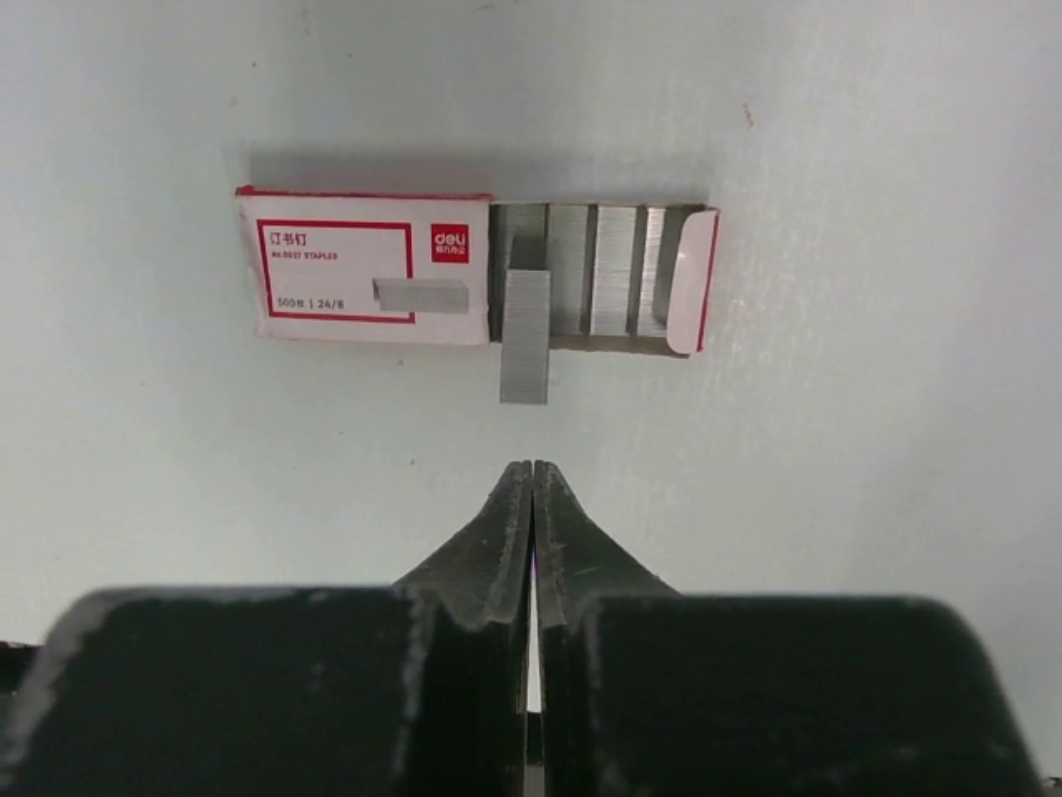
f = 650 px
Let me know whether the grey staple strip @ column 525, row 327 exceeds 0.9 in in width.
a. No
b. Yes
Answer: a
